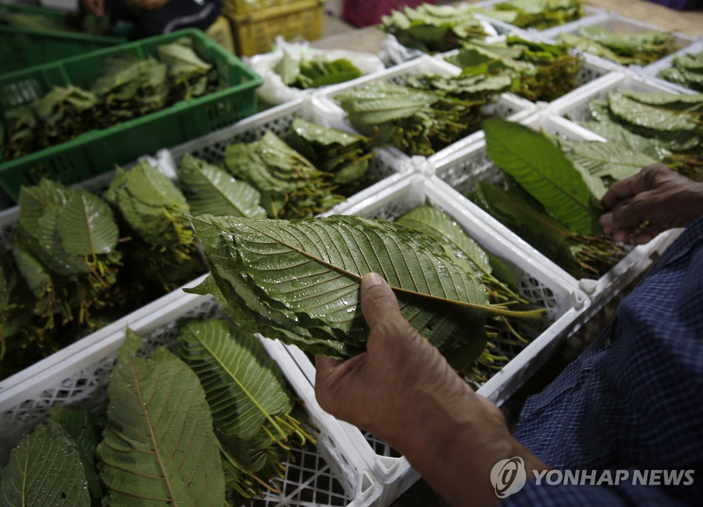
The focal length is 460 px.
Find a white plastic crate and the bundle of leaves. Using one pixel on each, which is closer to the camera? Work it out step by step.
White plastic crate: at (485, 170), depth ≈ 57.4 cm
Bundle of leaves: at (329, 280), depth ≈ 29.7 cm
Comparison: 29.7 < 57.4
Closer: bundle of leaves
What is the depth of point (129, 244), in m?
0.455
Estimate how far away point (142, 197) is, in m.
0.431
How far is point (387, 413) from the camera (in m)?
0.251
